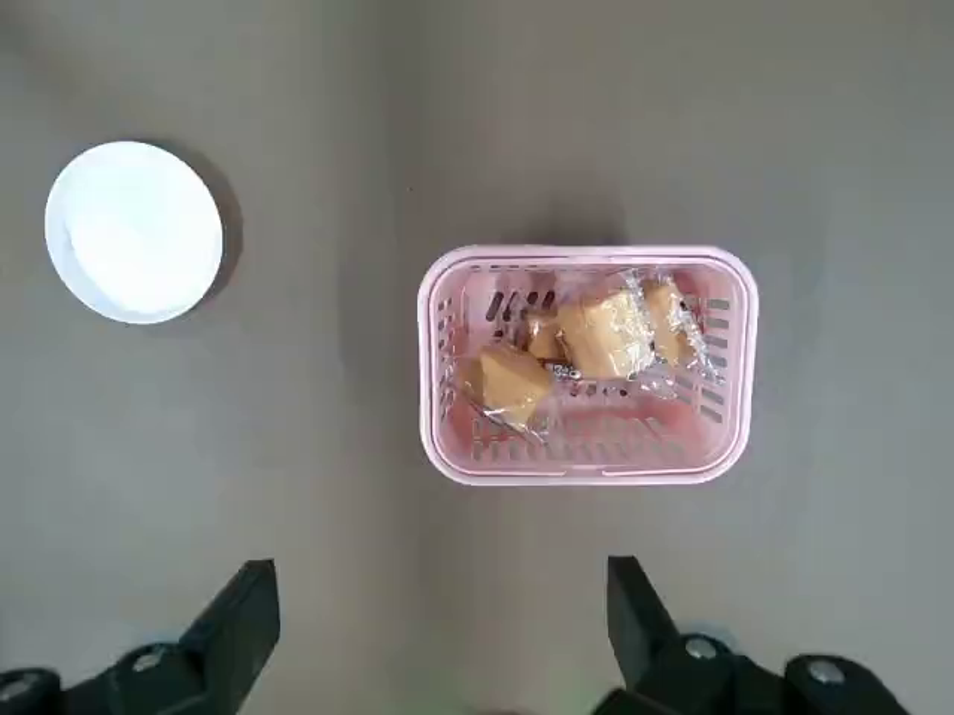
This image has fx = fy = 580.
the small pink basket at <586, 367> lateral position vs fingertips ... 10.9 centimeters to the right
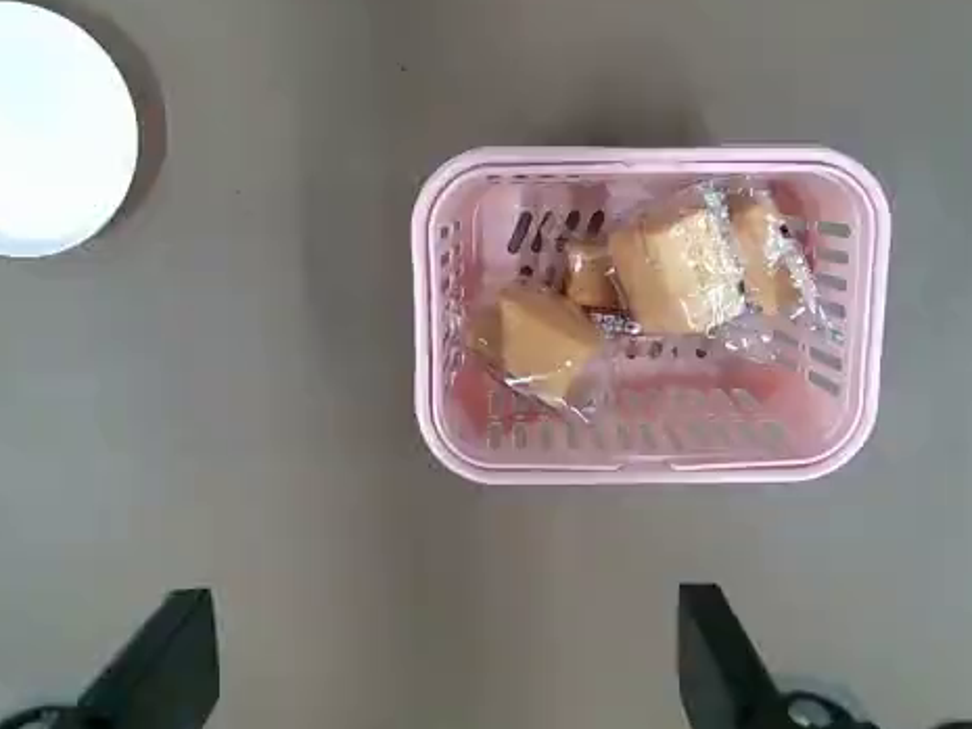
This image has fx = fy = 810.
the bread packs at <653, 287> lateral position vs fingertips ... 10.7 centimeters to the right
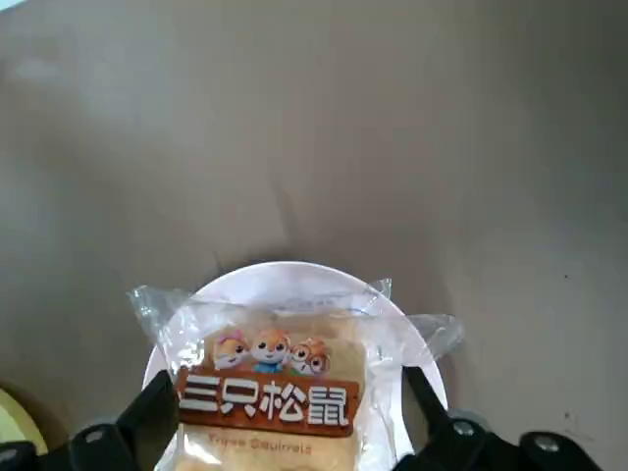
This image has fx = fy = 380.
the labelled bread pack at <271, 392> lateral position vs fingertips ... 0.7 centimeters to the left
